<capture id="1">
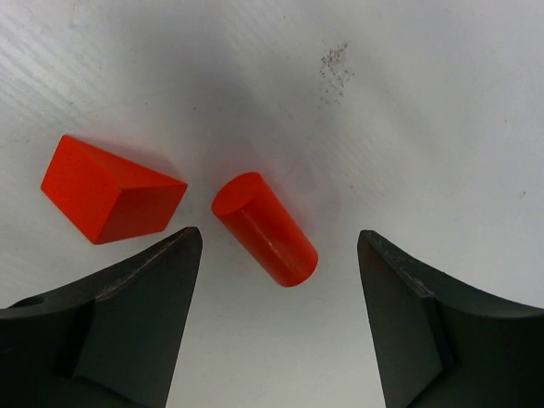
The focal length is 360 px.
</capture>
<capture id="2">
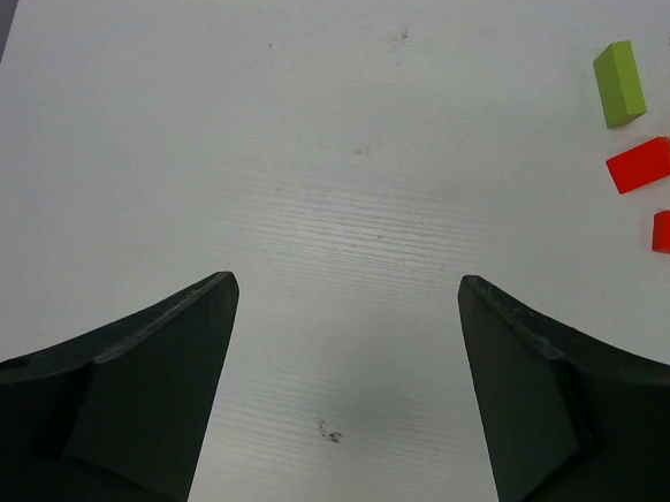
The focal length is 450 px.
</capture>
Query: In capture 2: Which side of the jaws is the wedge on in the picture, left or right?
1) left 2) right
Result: 2) right
